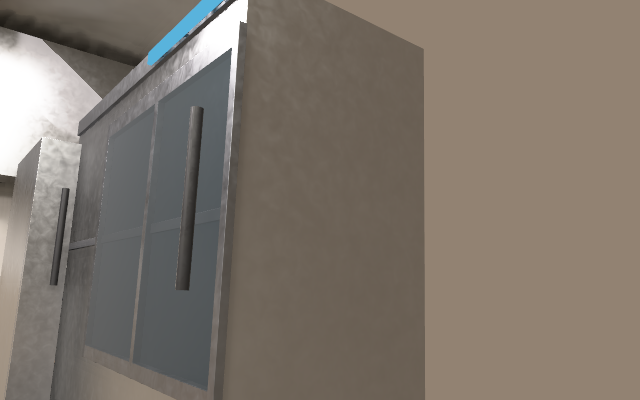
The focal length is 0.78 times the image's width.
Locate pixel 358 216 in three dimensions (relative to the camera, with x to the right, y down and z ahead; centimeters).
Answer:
(14.4, 6.2, 187.6)

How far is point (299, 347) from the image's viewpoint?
163.9 cm

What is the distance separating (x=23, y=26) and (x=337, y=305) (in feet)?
12.880

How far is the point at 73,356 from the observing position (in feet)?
9.044

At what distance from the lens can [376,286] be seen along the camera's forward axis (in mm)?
1889

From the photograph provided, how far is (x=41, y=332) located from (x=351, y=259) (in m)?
2.175

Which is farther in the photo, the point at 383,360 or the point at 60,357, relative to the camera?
the point at 60,357

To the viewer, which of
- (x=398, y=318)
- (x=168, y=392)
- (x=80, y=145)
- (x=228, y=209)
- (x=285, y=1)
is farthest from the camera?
(x=80, y=145)

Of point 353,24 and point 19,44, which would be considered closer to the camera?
point 353,24

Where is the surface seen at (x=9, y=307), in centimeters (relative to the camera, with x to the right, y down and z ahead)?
(-195.6, 67.7, 316.5)

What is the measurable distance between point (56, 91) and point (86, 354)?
2.522 m

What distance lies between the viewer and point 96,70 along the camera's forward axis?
4291 mm

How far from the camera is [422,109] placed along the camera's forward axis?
7.195 ft

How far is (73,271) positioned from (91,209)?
0.430 m

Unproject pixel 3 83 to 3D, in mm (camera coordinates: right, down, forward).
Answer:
(-2422, -891, 3844)

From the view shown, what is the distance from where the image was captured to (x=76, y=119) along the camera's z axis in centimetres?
414.1

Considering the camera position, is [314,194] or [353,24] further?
[353,24]

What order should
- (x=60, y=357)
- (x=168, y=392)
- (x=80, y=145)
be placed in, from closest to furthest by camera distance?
(x=168, y=392) < (x=60, y=357) < (x=80, y=145)

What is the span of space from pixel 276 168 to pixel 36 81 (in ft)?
10.638

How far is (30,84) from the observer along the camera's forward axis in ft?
12.991

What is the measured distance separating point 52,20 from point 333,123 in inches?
131.09

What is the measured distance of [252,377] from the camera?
1.520 m

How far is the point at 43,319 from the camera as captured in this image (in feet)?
9.796
